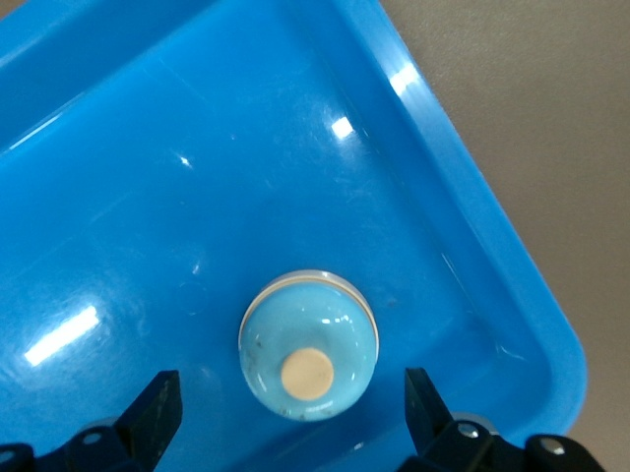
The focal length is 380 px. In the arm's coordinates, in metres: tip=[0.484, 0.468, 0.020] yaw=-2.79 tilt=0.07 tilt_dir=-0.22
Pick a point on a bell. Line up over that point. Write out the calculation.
Bell: pixel (308, 345)
Spot straight below the gripper: (292, 376)
Error right in the image ≈ 0.009 m
Error up in the image ≈ 0.018 m
Image right, in the arm's axes = (cos(yaw), sin(yaw)) = (cos(-2.79), sin(-2.79)) = (-0.939, -0.344)
Image up, in the arm's axes = (-sin(yaw), cos(yaw)) = (0.344, -0.939)
Move = error right × image right + error up × image up = 0.009 × (-0.939, -0.344) + 0.018 × (0.344, -0.939) = (-0.002, -0.020) m
Goal = tip + move = (0.484, 0.468) + (-0.002, -0.020) = (0.482, 0.448) m
Distance to move = √((-0.002)² + (-0.020)²) = 0.02010 m
Lined up before moving (within 0.02 m)? 0.02010 ≥ 0.02, so no
